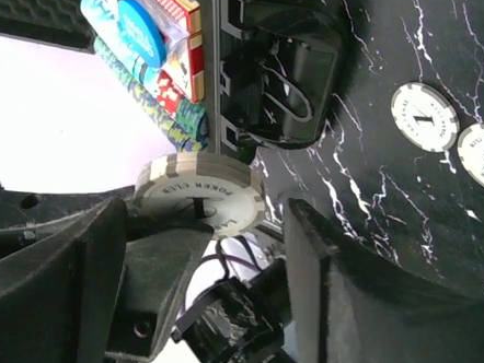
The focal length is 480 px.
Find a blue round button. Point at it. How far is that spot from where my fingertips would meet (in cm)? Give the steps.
Where the fingertips would meet: at (203, 208), depth ≈ 14.9 cm
Blue round button: at (141, 37), depth ≈ 31.0 cm
Ahead = object depth − fingertip depth = 31.0 − 14.9 = 16.1 cm
Right of the fingertips ≈ -4.9 cm
Down from the fingertips ≈ -9.3 cm
Distance = √(ahead² + right² + down²) = √(16.1² + (-4.9)² + (-9.3)²) = 19.2 cm
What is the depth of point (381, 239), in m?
0.356
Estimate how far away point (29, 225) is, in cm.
17.9
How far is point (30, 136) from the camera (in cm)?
66.8
